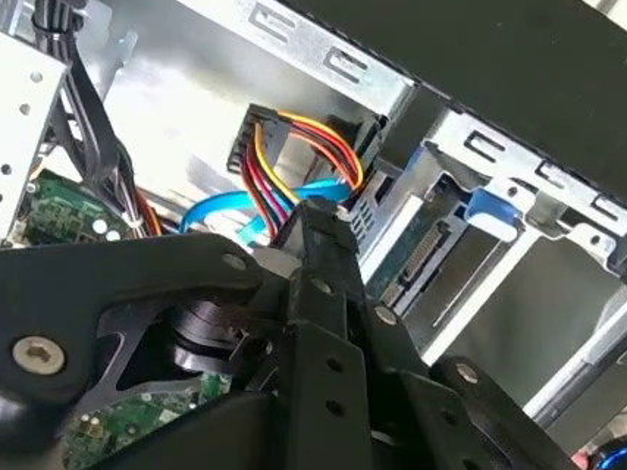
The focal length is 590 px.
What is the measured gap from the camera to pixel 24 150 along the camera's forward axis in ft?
0.55

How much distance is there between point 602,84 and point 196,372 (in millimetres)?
130

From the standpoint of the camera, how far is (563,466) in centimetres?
10.3

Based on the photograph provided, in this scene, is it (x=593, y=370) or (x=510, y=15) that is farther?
(x=593, y=370)

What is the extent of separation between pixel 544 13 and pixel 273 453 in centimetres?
13.0

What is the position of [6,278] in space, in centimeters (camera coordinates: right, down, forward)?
(-4.2, 0.6, 7.7)

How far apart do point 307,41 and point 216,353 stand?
0.09 meters

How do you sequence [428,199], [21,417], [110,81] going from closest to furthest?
[21,417] < [428,199] < [110,81]

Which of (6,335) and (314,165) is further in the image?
(314,165)

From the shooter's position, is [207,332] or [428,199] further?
[428,199]

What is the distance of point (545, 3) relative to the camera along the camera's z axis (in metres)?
0.15

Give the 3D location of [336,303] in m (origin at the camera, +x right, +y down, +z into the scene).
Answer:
(0.005, 0.014, 0.117)

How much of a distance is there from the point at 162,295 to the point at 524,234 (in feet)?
0.47

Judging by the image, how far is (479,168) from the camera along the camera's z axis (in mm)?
174

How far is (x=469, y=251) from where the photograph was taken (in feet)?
0.67

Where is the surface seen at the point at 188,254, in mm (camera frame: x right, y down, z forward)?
(-23, 4, 106)

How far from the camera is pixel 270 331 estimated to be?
0.356 feet

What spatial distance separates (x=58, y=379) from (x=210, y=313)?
0.04m

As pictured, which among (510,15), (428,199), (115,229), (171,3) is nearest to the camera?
(510,15)

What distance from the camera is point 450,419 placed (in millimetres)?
94

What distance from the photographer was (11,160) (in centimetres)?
16.8

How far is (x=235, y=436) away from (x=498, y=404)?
2.31 inches

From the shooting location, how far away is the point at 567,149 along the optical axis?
0.549 feet
